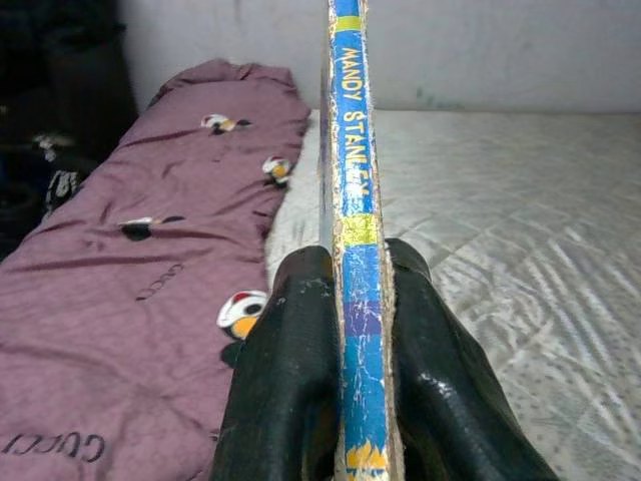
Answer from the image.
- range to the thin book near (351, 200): 8.0 cm
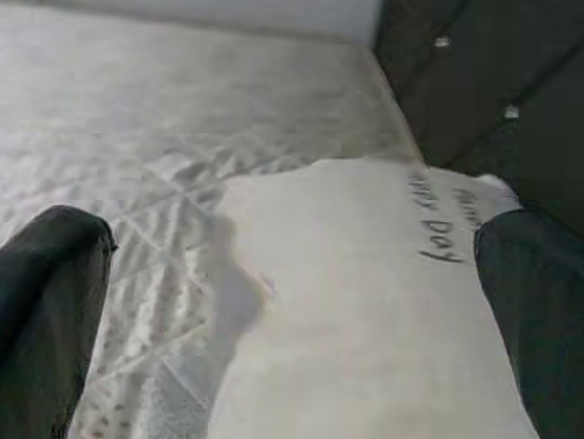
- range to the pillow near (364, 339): 36.9 cm
